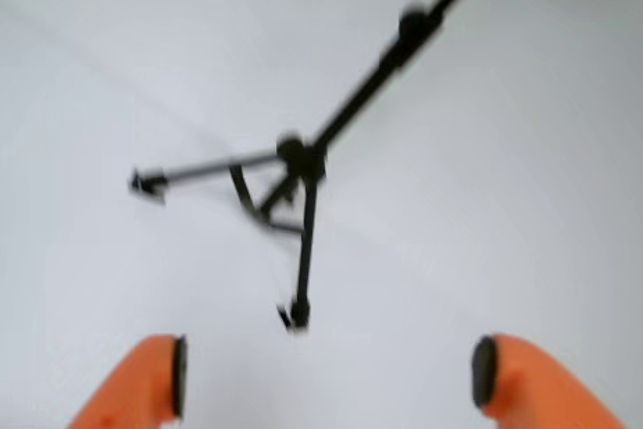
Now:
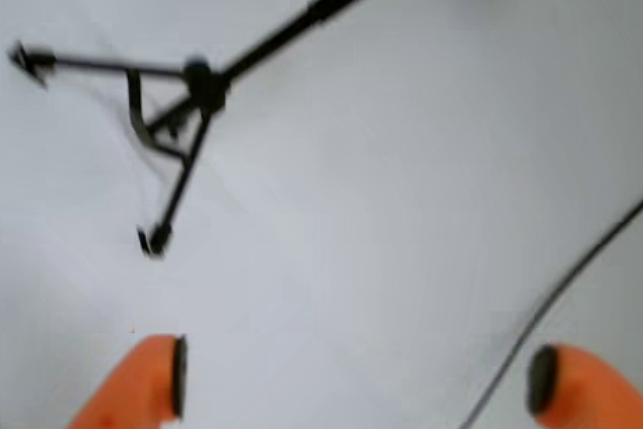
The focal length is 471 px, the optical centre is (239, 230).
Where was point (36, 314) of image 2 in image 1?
[202, 421]
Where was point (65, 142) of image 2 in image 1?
[196, 248]
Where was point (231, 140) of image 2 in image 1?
[347, 191]
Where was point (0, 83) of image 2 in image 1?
[134, 216]
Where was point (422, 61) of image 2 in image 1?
[535, 54]
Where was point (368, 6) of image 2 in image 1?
[453, 22]
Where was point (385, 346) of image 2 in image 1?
[591, 364]
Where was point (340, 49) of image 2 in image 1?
[436, 72]
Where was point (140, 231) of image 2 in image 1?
[280, 308]
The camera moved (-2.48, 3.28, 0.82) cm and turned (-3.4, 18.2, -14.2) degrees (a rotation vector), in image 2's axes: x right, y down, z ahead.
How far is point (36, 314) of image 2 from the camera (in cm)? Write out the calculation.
In image 1: (202, 421)
Lens distortion: small
Corrected for the turn = (202, 421) rotated by (3.4, -18.2, 14.2) degrees = (-1, 370)
Shift in y = 370 - 314 = 56 px
Pixels from centre = 370 - 230 = 140 px
Depth = (focal length * move down - pixels from centre * move ahead) / shift = (471 * 3.28 - 140 * 0.82) / 56 = (1544.88 - 114.8) / 56 = 1430.08 / 56 = 25.5 cm
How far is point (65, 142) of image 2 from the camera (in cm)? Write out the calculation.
In image 1: (196, 248)
Lens distortion: small
Corrected for the turn = (196, 248) rotated by (3.4, -18.2, 14.2) degrees = (37, 189)
Shift in y = 189 - 142 = 47 px
Pixels from centre = 189 - 230 = -41 px
Depth = (focal length * move down - pixels from centre * move ahead) / shift = (471 * 3.28 - (-41) * 0.82) / 47 = (1544.88 - (-33.62)) / 47 = 1578.5 / 47 = 33.6 cm
